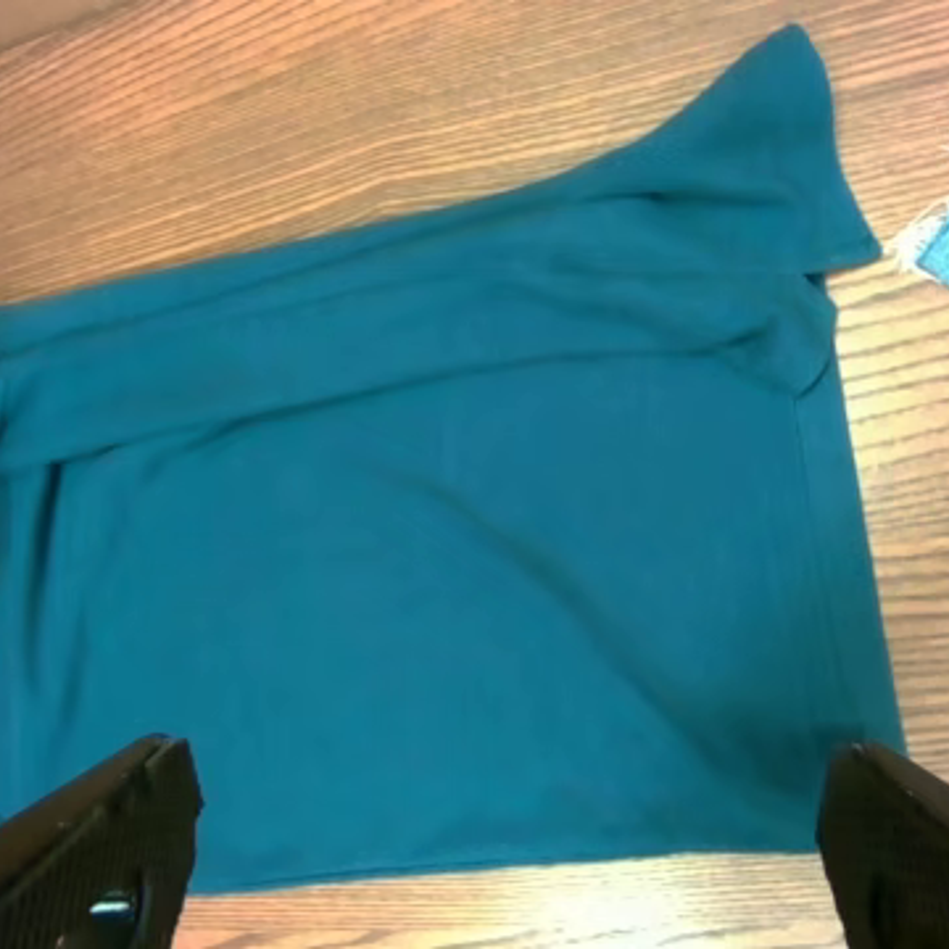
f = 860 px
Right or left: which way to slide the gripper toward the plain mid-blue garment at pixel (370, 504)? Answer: left
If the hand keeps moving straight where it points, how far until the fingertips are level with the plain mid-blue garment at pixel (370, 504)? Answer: approx. 0.327m
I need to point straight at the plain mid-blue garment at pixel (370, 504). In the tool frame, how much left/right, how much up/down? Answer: left 0.073m, down 0.131m
